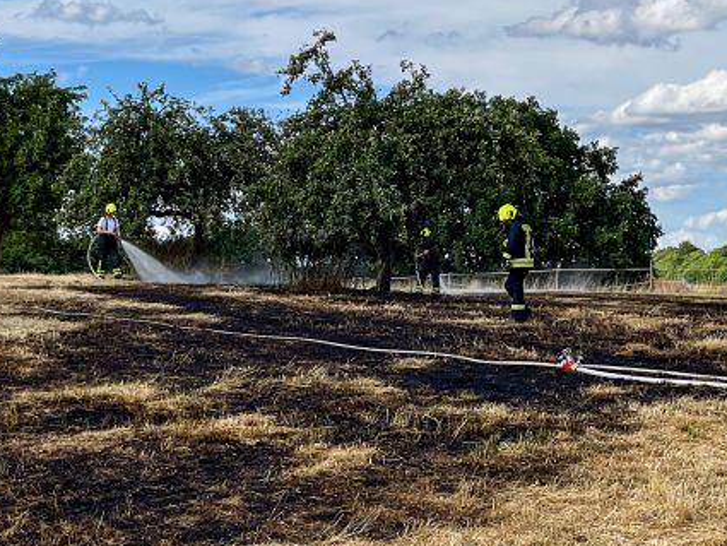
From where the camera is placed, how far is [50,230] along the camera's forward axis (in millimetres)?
49551

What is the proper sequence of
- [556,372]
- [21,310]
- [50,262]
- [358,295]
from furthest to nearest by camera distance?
[50,262] → [358,295] → [21,310] → [556,372]

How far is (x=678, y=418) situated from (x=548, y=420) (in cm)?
100

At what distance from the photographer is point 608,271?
41.6 metres

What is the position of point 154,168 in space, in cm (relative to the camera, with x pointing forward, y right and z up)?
(3950, -657, 328)

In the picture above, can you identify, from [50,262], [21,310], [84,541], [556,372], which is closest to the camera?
[84,541]

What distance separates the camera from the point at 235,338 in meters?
15.6

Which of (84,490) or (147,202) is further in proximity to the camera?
(147,202)

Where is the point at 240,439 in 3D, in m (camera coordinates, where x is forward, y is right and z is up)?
(8.95, -0.88, -1.18)

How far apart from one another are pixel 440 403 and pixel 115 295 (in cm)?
1333

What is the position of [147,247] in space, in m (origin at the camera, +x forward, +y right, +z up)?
(40.93, -7.03, 0.83)

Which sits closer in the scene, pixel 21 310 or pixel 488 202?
pixel 21 310

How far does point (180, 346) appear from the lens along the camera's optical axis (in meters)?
14.3

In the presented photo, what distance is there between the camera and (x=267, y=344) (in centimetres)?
1483

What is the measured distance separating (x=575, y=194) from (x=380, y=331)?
3016 centimetres

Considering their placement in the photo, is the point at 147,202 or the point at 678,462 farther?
the point at 147,202

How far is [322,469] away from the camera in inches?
316

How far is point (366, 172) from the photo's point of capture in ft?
93.9

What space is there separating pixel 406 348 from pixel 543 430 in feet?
18.5

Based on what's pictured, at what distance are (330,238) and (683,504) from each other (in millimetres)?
22912

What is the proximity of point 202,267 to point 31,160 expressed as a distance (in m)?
11.4

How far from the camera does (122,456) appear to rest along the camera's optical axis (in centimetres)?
838

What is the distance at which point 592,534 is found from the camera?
21.3 ft
